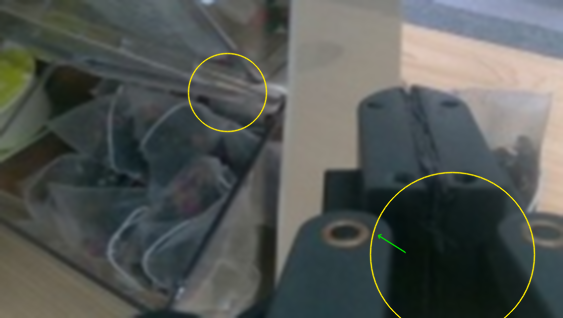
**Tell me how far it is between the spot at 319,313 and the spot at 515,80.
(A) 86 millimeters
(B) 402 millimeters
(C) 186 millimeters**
B

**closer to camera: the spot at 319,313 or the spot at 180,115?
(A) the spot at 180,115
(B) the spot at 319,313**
B

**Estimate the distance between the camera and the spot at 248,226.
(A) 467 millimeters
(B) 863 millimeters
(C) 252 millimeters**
C

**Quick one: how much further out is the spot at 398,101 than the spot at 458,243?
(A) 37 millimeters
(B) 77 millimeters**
A

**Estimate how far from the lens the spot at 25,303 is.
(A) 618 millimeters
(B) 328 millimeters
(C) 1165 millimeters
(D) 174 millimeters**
B

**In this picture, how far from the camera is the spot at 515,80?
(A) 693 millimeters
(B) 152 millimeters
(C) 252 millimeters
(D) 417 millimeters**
D

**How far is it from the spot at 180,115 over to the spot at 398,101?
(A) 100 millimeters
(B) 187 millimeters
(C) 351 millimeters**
B

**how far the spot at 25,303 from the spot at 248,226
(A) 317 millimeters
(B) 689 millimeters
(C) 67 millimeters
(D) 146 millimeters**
D

